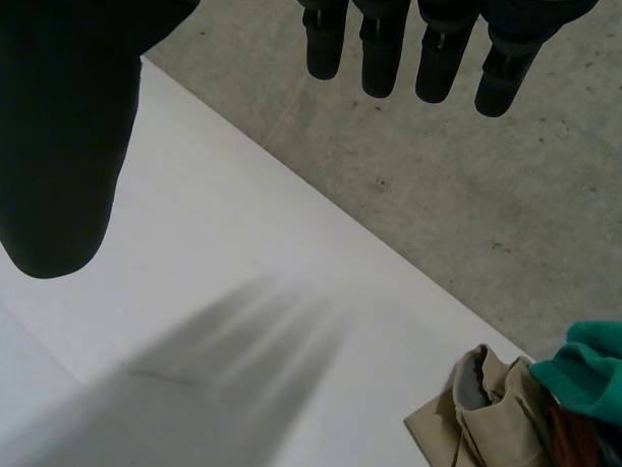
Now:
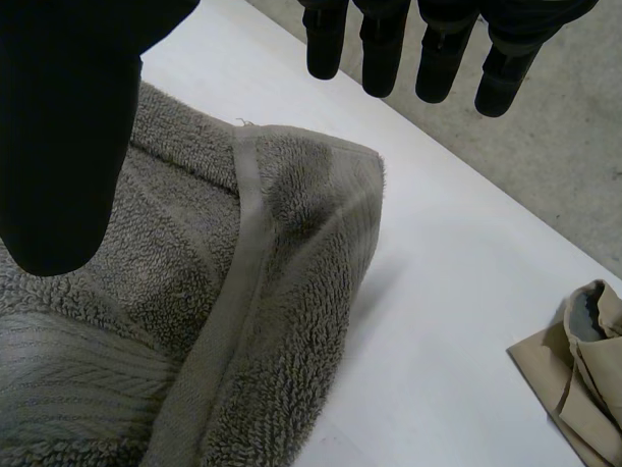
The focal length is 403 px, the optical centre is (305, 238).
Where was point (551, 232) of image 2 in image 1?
[446, 296]
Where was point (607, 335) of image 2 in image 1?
[489, 399]
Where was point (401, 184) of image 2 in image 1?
[308, 256]
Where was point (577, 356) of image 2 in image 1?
[462, 424]
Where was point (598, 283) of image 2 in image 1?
[482, 347]
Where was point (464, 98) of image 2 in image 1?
[367, 173]
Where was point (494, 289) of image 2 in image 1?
[393, 358]
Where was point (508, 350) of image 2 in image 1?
[405, 420]
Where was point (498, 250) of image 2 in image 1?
[398, 318]
